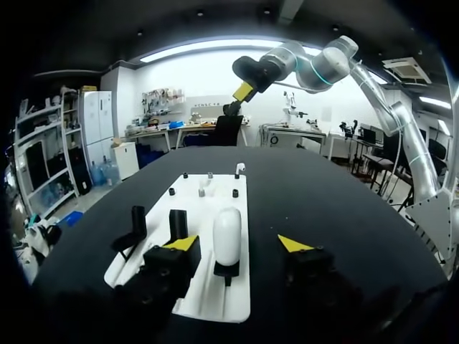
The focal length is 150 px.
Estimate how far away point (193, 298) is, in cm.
10.0
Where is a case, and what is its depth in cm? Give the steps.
Position in the image: (227, 232)
Endpoints: (213, 236), (241, 236)
Size in pixels = 241 - 213 = 28 px
Physical size ≈ 2.2 cm
Depth = focal length * physical size / size in pixels = 150 * 2.2 / 28 = 11.8 cm
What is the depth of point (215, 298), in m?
0.10
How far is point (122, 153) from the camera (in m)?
2.04
